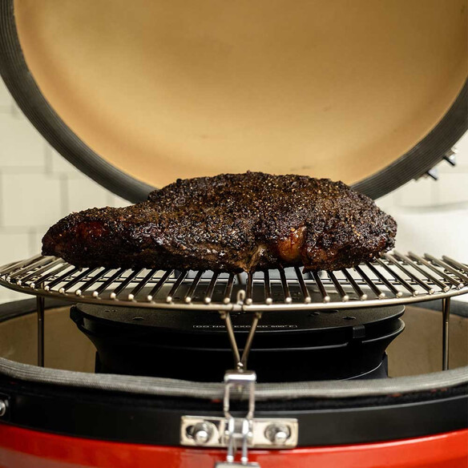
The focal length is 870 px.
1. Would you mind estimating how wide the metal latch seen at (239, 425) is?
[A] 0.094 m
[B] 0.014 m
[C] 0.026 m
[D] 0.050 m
[A] 0.094 m
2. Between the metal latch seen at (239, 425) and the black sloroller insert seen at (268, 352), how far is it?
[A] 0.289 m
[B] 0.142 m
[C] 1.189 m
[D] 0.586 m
[B] 0.142 m
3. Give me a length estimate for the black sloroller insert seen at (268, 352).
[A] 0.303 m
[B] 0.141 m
[A] 0.303 m
